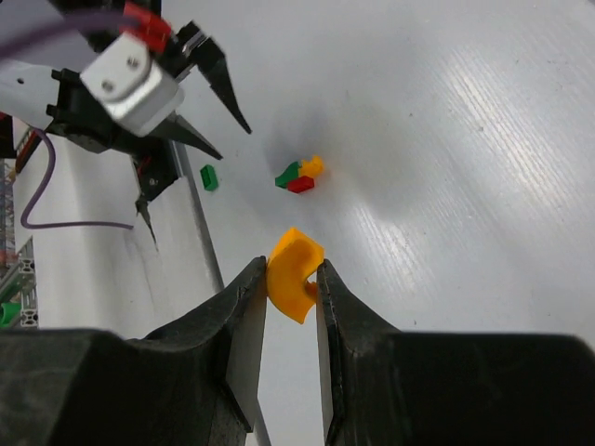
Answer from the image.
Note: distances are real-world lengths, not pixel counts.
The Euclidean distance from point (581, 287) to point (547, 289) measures 20 millimeters.
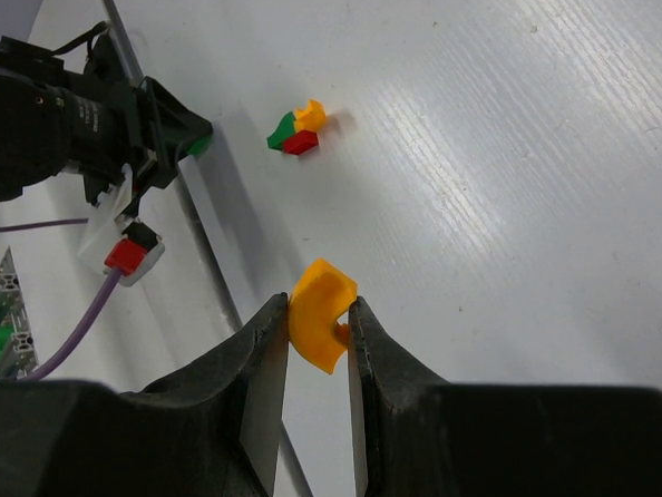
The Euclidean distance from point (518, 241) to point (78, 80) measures 475 millimeters.
